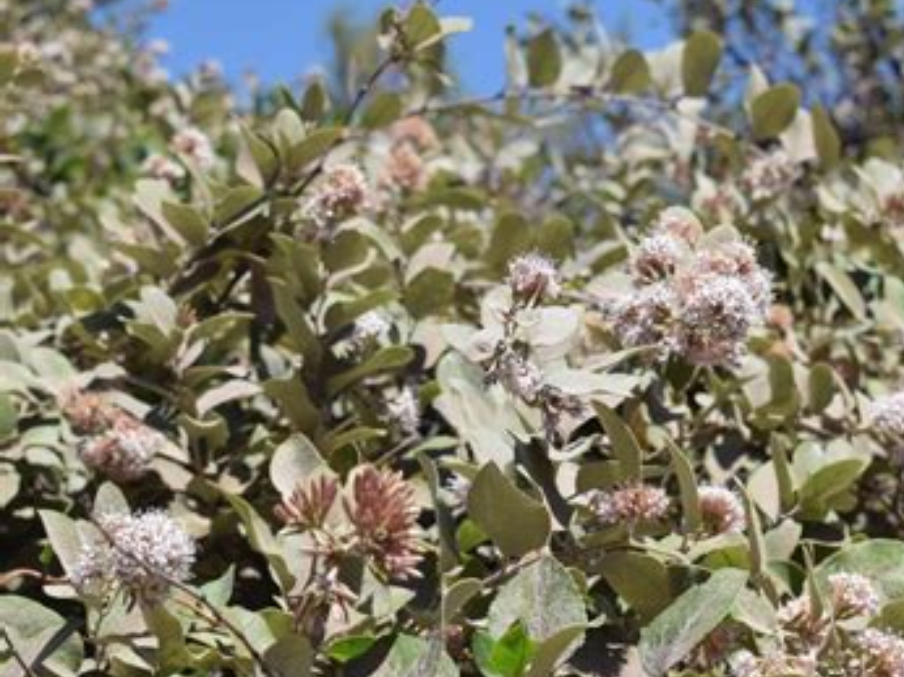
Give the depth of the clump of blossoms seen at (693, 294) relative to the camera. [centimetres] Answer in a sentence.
From the viewpoint of this photo, the clump of blossoms seen at (693, 294) is 88.8 cm away.
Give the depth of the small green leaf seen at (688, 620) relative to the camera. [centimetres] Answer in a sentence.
From the viewpoint of this photo, the small green leaf seen at (688, 620) is 83.1 cm away.
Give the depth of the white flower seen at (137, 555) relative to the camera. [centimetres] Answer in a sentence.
From the viewpoint of this photo, the white flower seen at (137, 555) is 80.1 cm away.
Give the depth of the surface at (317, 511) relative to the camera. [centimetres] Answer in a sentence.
From the viewpoint of this photo, the surface at (317, 511) is 78.6 cm away.
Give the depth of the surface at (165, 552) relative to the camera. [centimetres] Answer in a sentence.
From the viewpoint of this photo, the surface at (165, 552) is 80.4 cm away.
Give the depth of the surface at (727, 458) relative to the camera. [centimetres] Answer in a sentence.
From the viewpoint of this photo, the surface at (727, 458) is 109.4 cm away.
